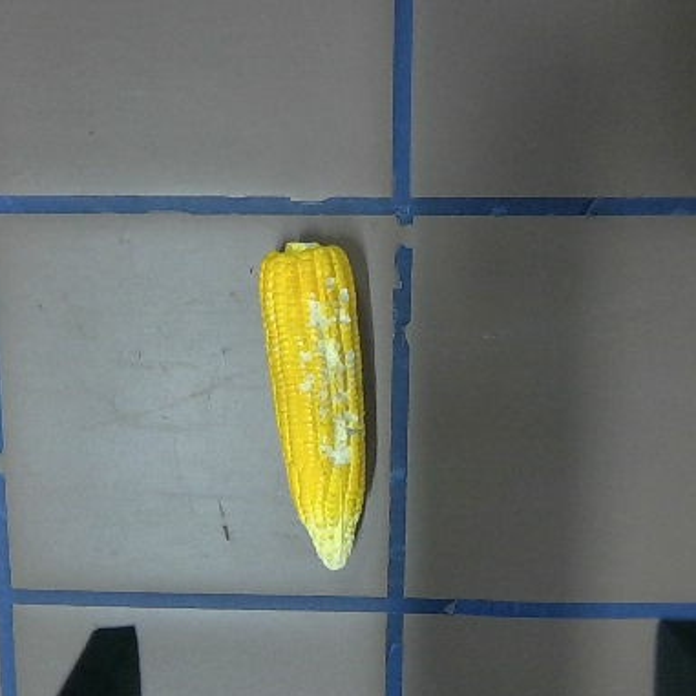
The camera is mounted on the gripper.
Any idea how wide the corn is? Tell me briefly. Around 1.9 inches across.
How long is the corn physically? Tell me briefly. I'd say 7.4 inches.
